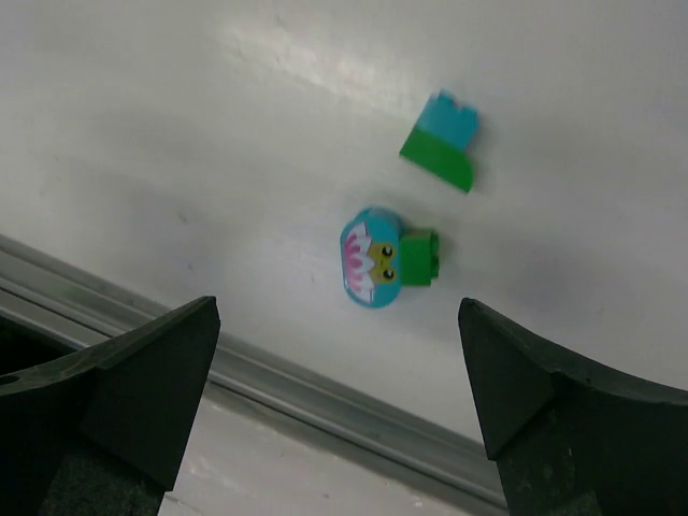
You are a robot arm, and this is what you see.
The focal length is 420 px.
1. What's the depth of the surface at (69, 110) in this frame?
That's 32.5cm.
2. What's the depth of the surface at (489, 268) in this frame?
That's 28.9cm.
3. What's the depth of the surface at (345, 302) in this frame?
That's 32.1cm.
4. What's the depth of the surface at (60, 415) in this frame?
That's 7.2cm.
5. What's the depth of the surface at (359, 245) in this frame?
That's 27.2cm.
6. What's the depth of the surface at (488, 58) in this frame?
That's 25.3cm.
